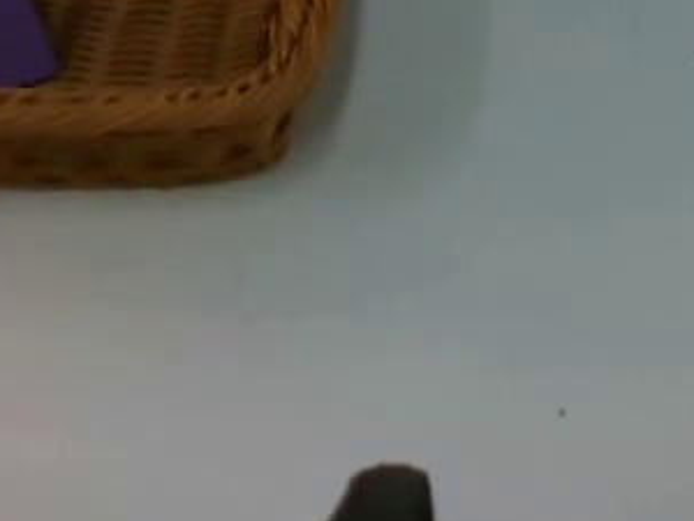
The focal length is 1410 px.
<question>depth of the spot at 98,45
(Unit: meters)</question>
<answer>about 0.555 meters</answer>
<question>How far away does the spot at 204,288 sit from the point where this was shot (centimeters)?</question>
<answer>about 47.7 centimeters</answer>
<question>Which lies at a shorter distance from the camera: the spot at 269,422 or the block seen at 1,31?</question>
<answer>the spot at 269,422</answer>
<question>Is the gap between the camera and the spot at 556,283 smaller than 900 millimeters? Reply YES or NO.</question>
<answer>YES</answer>
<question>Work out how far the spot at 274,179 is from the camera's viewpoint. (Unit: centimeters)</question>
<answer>about 50.4 centimeters</answer>
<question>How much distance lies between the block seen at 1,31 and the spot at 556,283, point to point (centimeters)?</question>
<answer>about 22.7 centimeters</answer>
